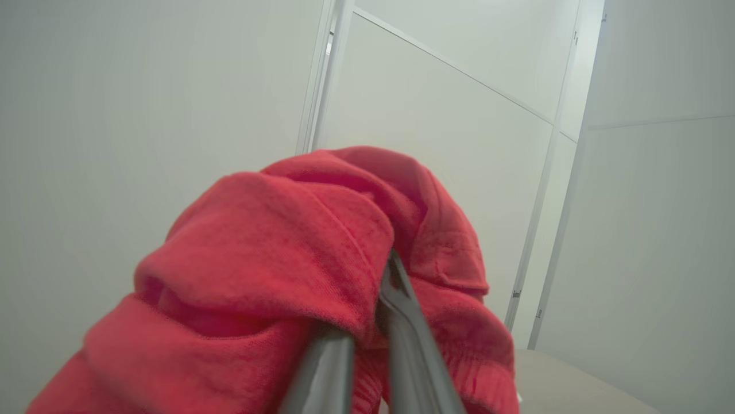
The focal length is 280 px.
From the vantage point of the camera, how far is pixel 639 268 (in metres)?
0.701

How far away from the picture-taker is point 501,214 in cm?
116.9

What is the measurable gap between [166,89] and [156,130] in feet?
0.294

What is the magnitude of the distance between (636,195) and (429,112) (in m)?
0.606

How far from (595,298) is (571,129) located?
70.6cm

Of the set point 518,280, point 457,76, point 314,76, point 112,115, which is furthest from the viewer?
point 518,280

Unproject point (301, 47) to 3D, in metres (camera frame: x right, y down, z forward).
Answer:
(-0.161, -0.398, 0.714)

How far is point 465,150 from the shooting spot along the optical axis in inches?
40.05

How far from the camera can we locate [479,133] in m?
1.038

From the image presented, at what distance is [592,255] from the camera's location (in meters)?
0.789

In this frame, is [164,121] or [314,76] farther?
[314,76]

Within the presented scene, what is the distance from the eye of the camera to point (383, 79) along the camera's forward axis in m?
0.824

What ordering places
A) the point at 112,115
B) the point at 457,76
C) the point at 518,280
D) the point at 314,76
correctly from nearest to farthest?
the point at 112,115 < the point at 314,76 < the point at 457,76 < the point at 518,280

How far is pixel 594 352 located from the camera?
2.486 feet

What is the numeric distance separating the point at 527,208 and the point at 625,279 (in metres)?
0.513

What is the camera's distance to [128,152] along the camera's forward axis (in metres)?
0.579

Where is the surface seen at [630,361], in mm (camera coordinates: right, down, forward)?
(675, 401, 688)

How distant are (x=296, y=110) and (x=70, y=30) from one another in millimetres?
449

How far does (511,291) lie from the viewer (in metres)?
1.195

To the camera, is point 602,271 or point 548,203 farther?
point 548,203

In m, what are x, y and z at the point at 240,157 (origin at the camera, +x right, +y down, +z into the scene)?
(-0.309, -0.115, 0.699)

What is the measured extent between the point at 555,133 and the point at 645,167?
1.493 ft

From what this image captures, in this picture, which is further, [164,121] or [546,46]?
[546,46]
